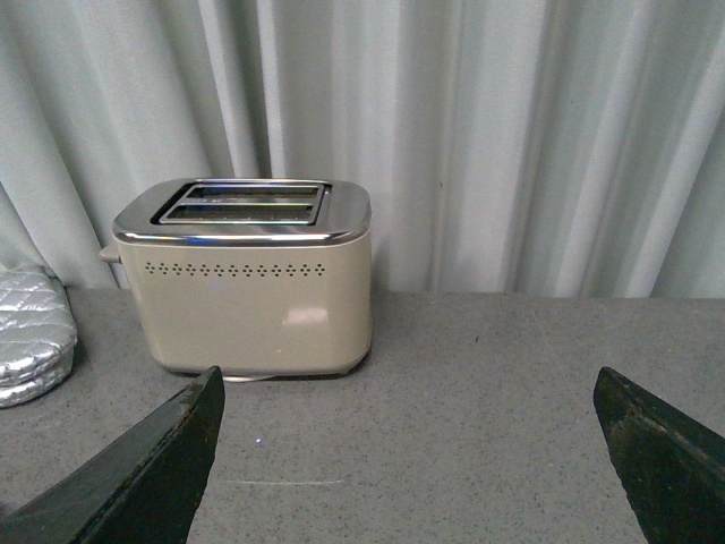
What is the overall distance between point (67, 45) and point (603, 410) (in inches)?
25.96

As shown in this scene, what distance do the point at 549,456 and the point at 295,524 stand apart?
0.23m

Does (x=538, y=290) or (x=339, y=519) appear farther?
(x=538, y=290)

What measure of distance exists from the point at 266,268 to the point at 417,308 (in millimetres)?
269

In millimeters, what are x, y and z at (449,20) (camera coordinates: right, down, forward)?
(100, -298, 519)

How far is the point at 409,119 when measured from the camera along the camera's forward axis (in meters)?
0.55

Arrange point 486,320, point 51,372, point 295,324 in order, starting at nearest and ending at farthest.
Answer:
point 295,324 → point 51,372 → point 486,320

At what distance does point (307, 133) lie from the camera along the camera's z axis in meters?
0.59

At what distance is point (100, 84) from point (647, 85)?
2.108ft

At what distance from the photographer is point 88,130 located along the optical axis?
0.58 metres

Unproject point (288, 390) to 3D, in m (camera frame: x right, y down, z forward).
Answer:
(-0.081, 0.122, 0.487)

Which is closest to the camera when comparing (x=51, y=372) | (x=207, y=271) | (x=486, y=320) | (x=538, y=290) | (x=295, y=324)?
(x=207, y=271)

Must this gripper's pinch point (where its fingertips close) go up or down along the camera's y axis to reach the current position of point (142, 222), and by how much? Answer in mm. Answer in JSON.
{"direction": "up", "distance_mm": 75}

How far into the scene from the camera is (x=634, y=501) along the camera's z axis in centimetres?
8.6

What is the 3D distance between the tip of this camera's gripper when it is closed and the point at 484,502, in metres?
0.33

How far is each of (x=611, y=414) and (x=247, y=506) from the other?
13.96 inches

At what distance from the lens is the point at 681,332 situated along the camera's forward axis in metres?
0.57

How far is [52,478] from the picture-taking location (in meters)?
0.40

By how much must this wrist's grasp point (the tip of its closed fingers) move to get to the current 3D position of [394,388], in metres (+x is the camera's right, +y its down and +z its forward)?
(0.026, 0.097, 0.389)

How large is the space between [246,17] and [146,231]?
0.926 feet

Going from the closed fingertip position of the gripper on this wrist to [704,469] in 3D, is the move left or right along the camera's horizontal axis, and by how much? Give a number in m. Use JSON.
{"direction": "right", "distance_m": 0.046}

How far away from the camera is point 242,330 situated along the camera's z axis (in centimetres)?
45.5

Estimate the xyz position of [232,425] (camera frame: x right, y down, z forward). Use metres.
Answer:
(-0.129, 0.147, 0.445)

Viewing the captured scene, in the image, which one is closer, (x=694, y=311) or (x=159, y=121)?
(x=159, y=121)

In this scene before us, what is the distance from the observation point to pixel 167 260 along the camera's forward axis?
41.5cm

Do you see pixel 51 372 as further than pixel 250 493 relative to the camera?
Yes

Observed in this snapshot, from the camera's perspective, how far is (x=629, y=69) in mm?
497
